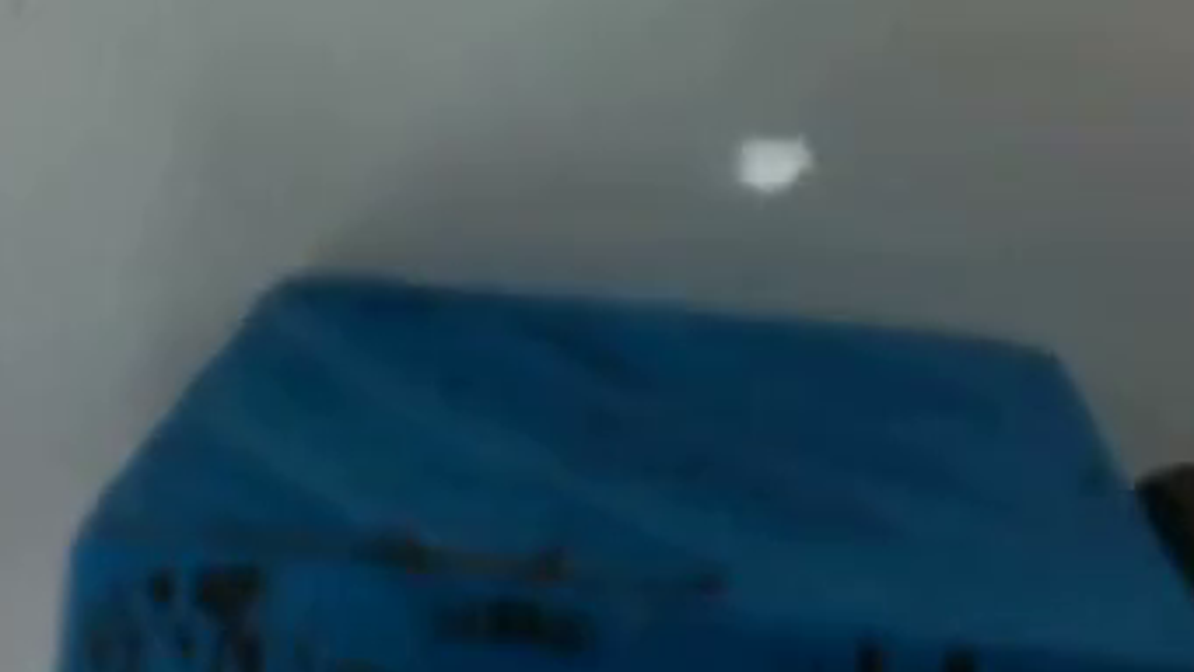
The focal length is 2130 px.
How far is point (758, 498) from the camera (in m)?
0.10
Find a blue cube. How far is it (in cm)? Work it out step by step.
Pixel: (639, 565)
Edge pixels: (75, 551), (1164, 551)
Apparent size = 1164 - 75 = 1089 px
Actual size ~ 5.3 cm
Depth = focal length * actual size / apparent size = 2130 * 5.3 / 1089 = 10.4 cm
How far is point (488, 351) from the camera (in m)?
0.12
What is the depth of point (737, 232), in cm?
13.8
